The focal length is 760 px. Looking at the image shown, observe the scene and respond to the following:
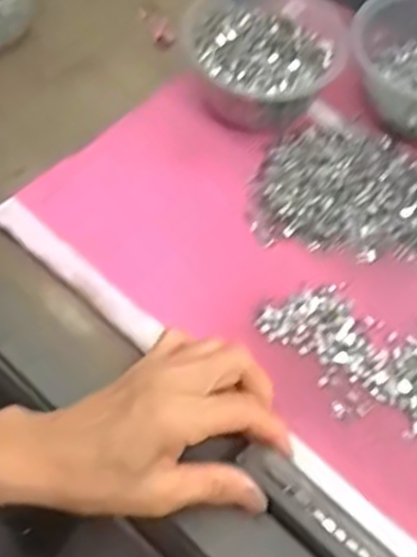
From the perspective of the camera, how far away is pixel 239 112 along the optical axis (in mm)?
518

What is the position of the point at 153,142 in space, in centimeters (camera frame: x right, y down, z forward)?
(-3.8, -9.4, 52.3)

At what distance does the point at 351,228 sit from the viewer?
50.9 centimetres

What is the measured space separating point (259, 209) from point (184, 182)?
54 millimetres

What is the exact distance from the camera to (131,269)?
0.478m

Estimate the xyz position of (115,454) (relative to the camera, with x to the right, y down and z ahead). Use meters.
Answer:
(-0.046, 0.087, 0.391)

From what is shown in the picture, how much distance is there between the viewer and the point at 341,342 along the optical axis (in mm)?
470

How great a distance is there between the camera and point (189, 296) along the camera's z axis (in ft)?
1.559

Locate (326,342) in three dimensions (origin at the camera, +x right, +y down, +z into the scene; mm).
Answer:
(73, 39, 470)

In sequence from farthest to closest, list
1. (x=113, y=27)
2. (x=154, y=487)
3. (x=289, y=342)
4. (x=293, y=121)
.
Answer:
(x=113, y=27)
(x=293, y=121)
(x=289, y=342)
(x=154, y=487)

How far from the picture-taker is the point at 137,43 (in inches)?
23.48

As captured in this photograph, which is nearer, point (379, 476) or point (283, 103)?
point (379, 476)

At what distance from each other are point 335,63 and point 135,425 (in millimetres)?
284

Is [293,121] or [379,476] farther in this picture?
[293,121]

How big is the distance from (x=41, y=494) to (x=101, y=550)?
73.4 centimetres

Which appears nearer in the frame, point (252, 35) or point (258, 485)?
point (258, 485)

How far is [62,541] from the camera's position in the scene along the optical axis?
107.0 centimetres

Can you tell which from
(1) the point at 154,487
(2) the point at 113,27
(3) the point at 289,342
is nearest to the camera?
(1) the point at 154,487

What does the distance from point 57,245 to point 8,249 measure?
4.6cm

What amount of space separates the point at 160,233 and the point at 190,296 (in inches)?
1.81

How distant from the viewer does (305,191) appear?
1.701 feet

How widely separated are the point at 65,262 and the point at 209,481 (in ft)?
0.534

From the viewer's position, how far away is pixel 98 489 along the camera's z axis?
0.394m
